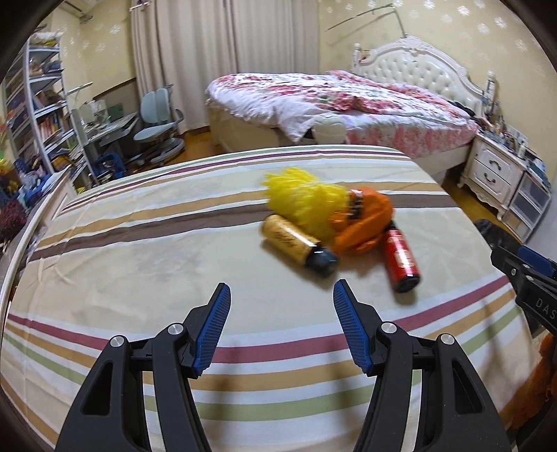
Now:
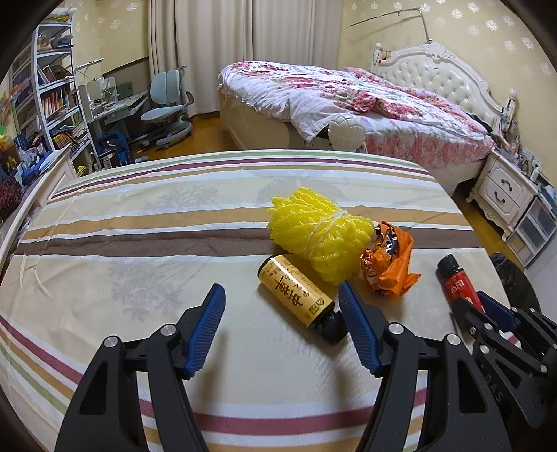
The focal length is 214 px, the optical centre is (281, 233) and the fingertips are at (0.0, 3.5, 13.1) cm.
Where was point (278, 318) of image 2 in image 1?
[279, 262]
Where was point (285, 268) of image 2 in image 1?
[280, 222]
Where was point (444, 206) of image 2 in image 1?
[417, 178]
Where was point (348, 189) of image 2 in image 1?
[330, 171]
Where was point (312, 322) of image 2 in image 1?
[304, 257]
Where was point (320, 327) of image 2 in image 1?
[311, 260]
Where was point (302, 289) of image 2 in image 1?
[294, 234]
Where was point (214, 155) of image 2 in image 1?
[214, 158]
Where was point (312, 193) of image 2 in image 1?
[298, 170]
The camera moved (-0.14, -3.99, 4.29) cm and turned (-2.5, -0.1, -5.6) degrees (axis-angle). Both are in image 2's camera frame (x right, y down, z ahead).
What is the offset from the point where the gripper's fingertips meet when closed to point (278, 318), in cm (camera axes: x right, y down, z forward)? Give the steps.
Match in image 1: (279, 262)
Lens distortion: small
Without the rotation = (279, 262) rotated by (2.5, 0.1, 5.6) degrees = (277, 252)
Shift in y = 252 - 318 = -66 px
Pixels from centre = 252 - 233 = 19 px
Depth = (focal length · move down - pixels from centre · move ahead) / shift = (214 · (-3.99) - 19 · 4.29) / (-66) = (-853.86 - 81.51) / (-66) = -935.37 / (-66) = 14.2 cm
Right of the camera ≈ -0.2 cm
Down from the camera ≈ 5.9 cm
Offset = (right, down, depth) - fingertips = (-0.2, 5.9, 14.2) - (0.0, 3.5, 13.1) = (-0.2, 2.4, 1.1) cm
If I closed now, would that point be between the fingertips? no
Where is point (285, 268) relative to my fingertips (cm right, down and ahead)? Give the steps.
Match in image 1: (280, 222)
Lens distortion: small
Without the rotation = (280, 222) rotated by (2.5, 0.1, 5.6) degrees = (282, 213)
Shift in y = 213 - 268 = -55 px
Pixels from centre = 213 - 233 = -20 px
Depth = (focal length · move down - pixels from centre · move ahead) / shift = (214 · (-3.99) - (-20) · 4.29) / (-55) = (-853.86 - (-85.8)) / (-55) = -768.06 / (-55) = 14.0 cm
Right of the camera = (x - centre x) · depth / focal length = (285 - 281) · 14.0 / 214 = 0.3 cm
Down from the camera = (y - centre y) · depth / focal length = (268 - 233) · 14.0 / 214 = 2.3 cm
Offset = (right, down, depth) - fingertips = (0.3, 2.3, 14.0) - (0.0, 3.5, 13.1) = (0.3, -1.2, 0.9) cm
If I closed now, would that point be between the fingertips? maybe
